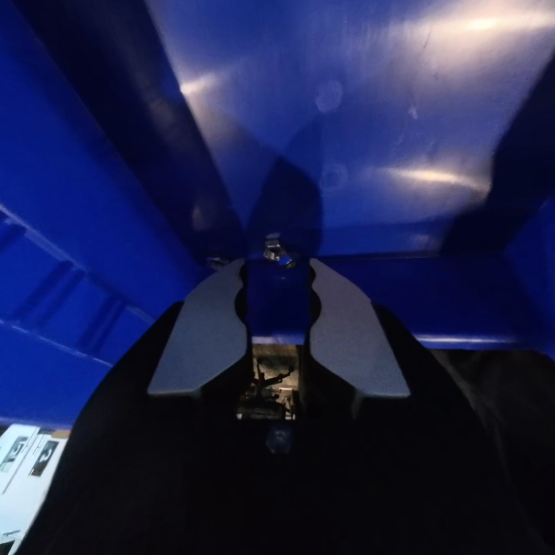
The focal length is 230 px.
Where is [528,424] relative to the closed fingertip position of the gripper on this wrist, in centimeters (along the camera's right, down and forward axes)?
(25.1, 15.6, 8.8)

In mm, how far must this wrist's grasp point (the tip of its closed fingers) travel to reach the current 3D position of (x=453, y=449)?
111

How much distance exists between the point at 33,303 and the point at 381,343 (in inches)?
4.59

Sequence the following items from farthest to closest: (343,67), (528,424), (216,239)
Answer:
(528,424) > (216,239) > (343,67)

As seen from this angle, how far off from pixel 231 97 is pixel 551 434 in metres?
0.36

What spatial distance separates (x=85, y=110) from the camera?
9.0 cm

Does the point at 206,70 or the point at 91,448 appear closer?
the point at 91,448

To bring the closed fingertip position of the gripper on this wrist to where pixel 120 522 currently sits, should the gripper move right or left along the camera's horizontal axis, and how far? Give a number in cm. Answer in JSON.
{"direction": "left", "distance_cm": 2.6}

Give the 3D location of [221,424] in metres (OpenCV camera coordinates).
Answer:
(-0.013, 0.033, 0.052)

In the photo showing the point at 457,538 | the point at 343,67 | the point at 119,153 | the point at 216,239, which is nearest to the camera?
the point at 457,538

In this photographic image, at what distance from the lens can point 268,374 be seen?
267.0cm

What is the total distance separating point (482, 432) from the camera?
0.06 metres

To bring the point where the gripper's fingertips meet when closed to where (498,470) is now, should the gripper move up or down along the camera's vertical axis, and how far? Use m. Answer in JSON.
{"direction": "down", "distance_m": 0.049}

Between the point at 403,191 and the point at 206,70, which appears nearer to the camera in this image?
the point at 206,70

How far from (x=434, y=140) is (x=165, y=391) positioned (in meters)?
0.12

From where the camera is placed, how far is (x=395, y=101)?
7.9 centimetres

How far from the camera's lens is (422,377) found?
0.07m

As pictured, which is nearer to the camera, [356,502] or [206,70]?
[356,502]

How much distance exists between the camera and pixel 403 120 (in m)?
0.08

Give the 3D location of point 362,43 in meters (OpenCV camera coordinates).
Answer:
(0.025, -0.070, 0.069)

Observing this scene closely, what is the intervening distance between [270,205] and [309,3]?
0.221 ft

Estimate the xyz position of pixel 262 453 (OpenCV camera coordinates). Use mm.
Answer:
(-3, 36, 47)

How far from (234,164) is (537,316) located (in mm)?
155

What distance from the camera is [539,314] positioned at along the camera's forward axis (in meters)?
0.11

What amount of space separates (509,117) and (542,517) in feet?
1.05

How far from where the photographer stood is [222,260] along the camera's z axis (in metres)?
0.15

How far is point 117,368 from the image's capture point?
0.07 meters
